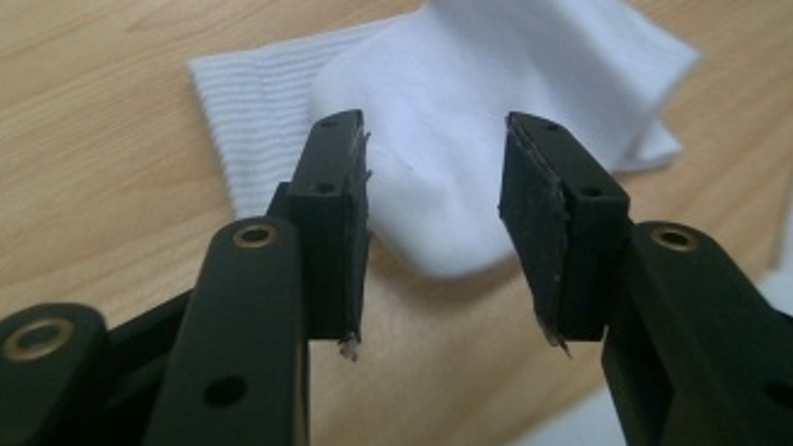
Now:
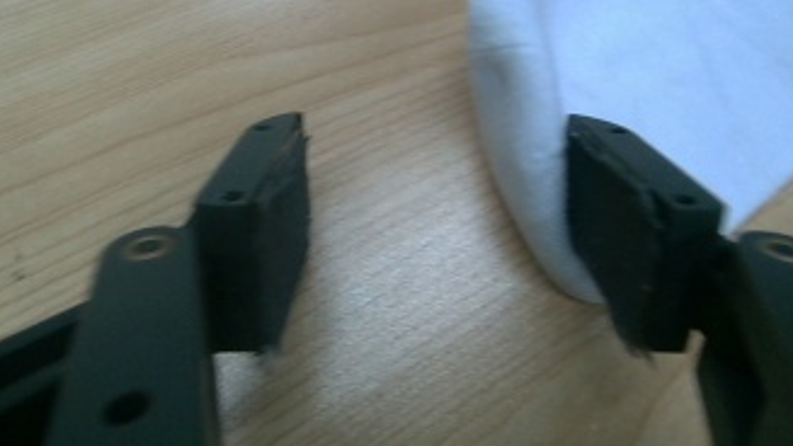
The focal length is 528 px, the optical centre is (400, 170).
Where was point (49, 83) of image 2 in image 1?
out of view
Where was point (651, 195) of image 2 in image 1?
on the gripper
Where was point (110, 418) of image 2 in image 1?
on the gripper
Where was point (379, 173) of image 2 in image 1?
hidden
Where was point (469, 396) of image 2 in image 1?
out of view
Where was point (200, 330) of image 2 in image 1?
on the gripper
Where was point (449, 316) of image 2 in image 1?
out of view
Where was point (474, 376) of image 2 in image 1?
out of view
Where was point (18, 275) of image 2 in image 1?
out of view
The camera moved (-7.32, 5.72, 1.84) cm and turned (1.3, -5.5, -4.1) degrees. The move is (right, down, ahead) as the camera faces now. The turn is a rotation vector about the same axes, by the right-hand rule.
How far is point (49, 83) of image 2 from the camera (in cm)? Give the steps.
Same point in image 1: out of view, so can't triangulate
Depth by eye ~ 12.1 cm
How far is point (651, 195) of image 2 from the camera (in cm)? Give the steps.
Same point in image 1: it moves with the camera, so can't triangulate
Depth by eye ~ 7.3 cm
